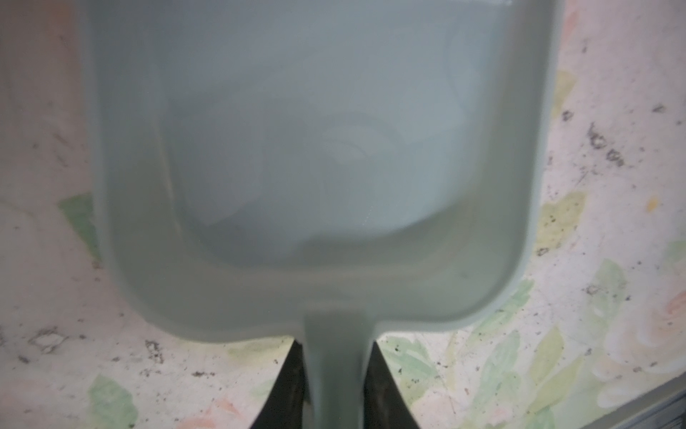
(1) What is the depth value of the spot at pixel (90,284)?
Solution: The spot at pixel (90,284) appears at a camera distance of 8.9 cm.
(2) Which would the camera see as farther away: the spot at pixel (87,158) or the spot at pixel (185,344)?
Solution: Seen from the camera, of the spot at pixel (87,158) and the spot at pixel (185,344) the further one is the spot at pixel (185,344).
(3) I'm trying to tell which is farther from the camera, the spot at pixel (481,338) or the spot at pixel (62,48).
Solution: Between the spot at pixel (481,338) and the spot at pixel (62,48), the object deeper in the scene is the spot at pixel (481,338).
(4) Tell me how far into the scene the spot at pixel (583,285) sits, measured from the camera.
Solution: The depth of the spot at pixel (583,285) is 13.9 cm.
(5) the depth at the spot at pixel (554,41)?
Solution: The scene depth at the spot at pixel (554,41) is 8.7 cm.
